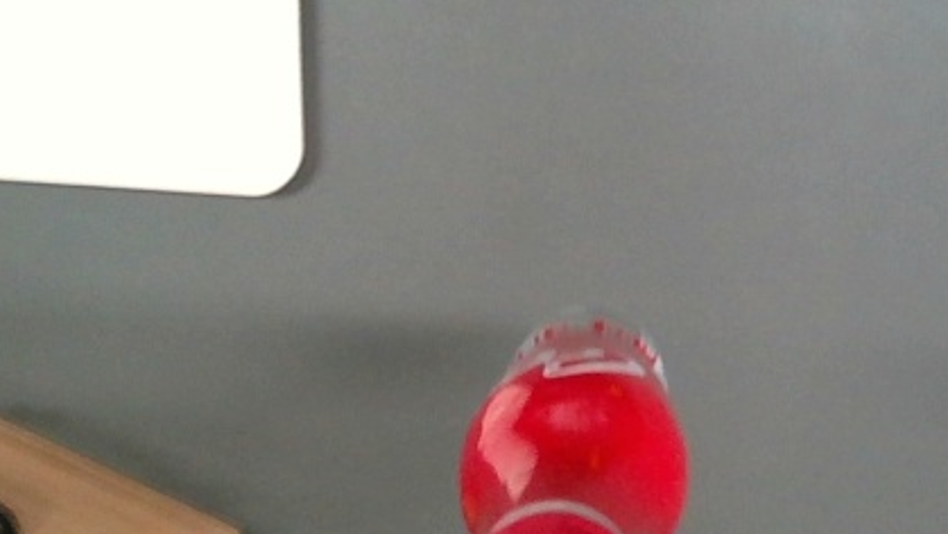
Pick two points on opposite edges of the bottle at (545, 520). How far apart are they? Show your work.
Physical size: about 4.4 cm
Endpoints: (464, 517), (675, 526)
Apparent size = sqrt((675 - 464)^2 + (526 - 517)^2) = 211 px
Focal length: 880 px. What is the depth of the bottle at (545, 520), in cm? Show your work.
Depth = focal length * physical size / apparent size = 880 * 4.4 / 211 = 18.4 cm
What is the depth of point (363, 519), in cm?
64.6
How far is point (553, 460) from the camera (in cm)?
17.1
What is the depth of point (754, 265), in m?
0.591
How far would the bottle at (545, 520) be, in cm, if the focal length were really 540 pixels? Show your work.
Depth = focal length * physical size / apparent size = 540 * 4.4 / 211 = 11.3 cm
